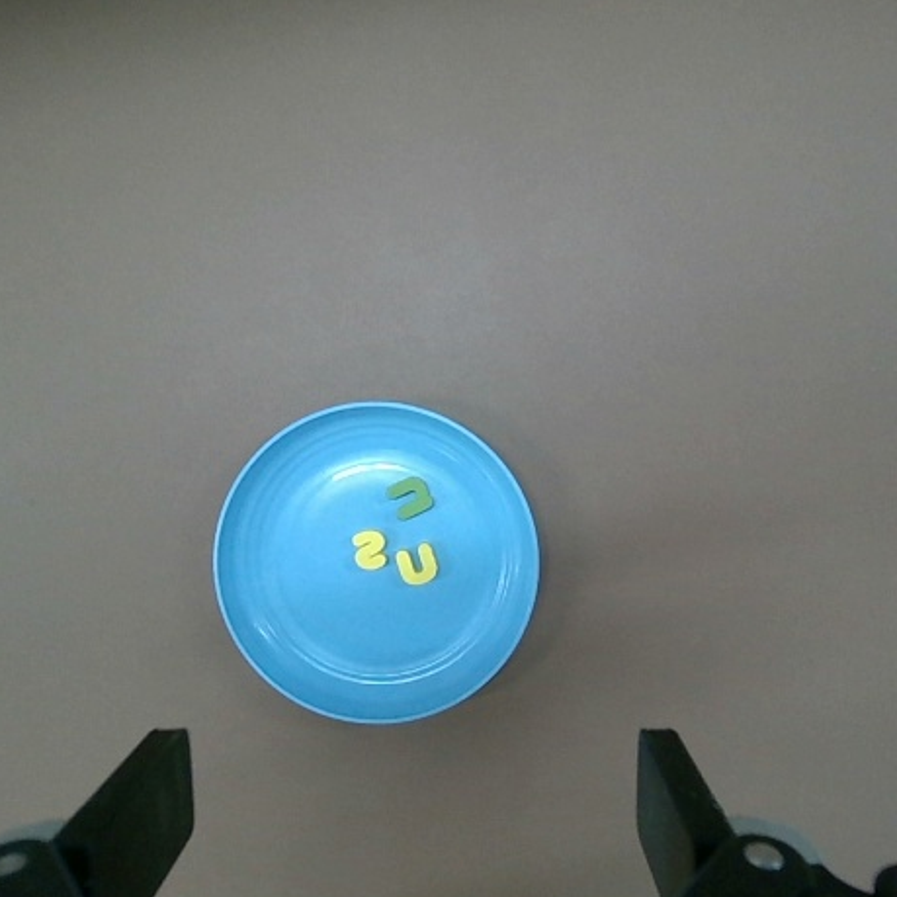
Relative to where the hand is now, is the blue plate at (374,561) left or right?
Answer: Left
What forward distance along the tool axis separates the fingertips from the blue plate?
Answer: 0.31 metres
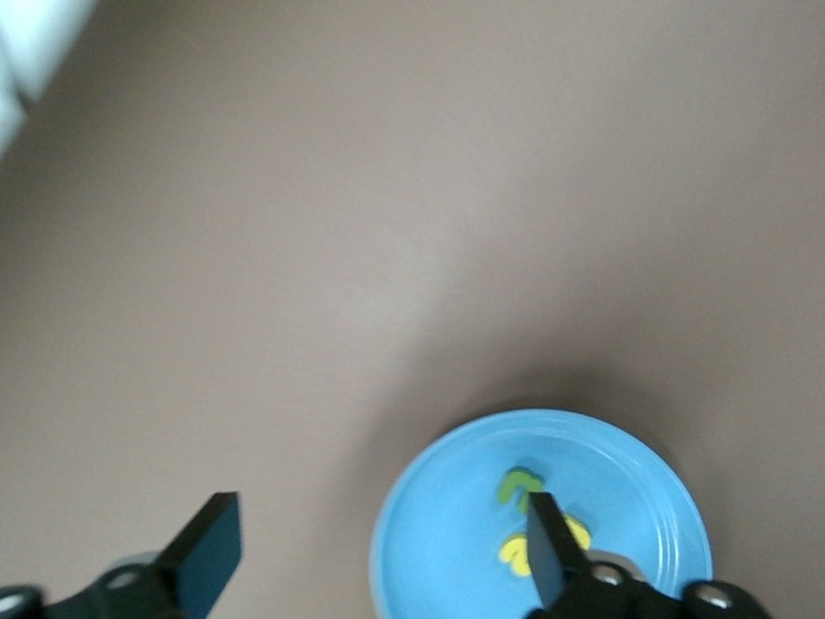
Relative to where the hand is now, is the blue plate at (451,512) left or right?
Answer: Right
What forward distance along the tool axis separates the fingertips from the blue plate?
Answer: 0.15 metres
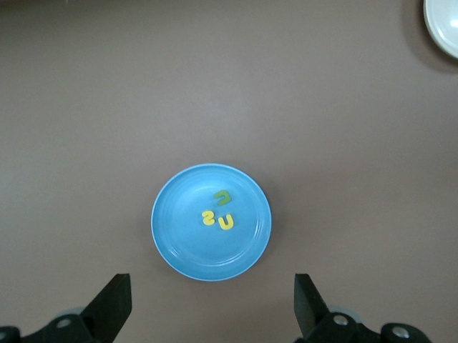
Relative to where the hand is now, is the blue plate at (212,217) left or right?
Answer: Left
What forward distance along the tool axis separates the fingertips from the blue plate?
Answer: 0.30 metres
